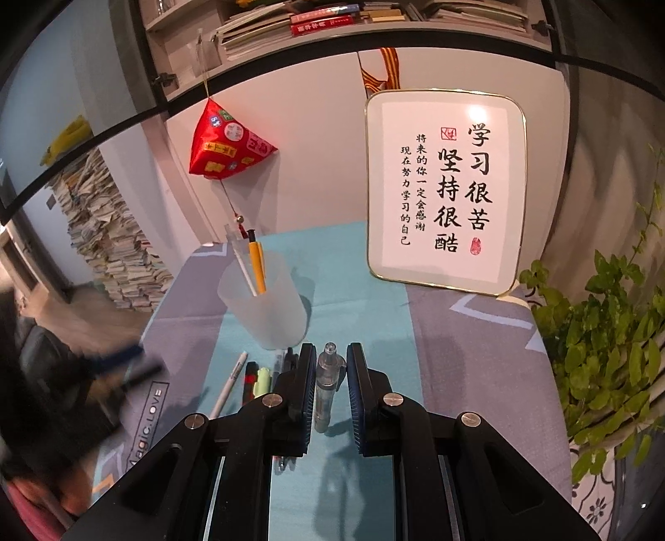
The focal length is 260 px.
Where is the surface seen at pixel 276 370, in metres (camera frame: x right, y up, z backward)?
(-0.060, -0.096, -0.270)

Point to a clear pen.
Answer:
(326, 385)

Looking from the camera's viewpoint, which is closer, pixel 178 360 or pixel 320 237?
pixel 178 360

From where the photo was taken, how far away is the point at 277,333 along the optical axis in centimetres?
26.7

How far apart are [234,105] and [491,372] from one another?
683 millimetres

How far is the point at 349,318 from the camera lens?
0.987 ft

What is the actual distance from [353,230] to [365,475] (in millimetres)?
362

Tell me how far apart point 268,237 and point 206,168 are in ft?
0.651

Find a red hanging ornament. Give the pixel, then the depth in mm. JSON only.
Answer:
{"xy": [227, 146], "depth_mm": 439}

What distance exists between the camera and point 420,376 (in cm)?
23.2

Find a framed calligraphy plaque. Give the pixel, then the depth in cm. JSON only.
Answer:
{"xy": [445, 187], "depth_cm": 25.5}

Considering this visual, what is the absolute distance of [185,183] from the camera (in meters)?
0.619

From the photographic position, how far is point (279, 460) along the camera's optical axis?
0.644ft

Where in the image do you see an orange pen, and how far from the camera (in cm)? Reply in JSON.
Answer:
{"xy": [257, 266], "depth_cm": 26.5}

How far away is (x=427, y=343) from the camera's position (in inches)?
10.02

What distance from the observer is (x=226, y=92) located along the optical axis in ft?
1.425

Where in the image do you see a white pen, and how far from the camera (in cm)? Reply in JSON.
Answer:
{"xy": [229, 385], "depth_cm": 26.5}

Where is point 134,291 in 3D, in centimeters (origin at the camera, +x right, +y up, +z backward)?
(-110.2, -4.3, -113.3)

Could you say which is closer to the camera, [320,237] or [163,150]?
[320,237]

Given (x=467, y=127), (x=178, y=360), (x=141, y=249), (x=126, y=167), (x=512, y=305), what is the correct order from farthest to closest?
(x=141, y=249) → (x=126, y=167) → (x=178, y=360) → (x=512, y=305) → (x=467, y=127)

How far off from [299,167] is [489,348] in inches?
21.75

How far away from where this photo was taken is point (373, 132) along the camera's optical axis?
26.6 centimetres

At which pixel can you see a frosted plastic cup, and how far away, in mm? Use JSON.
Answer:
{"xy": [262, 308], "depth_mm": 235}
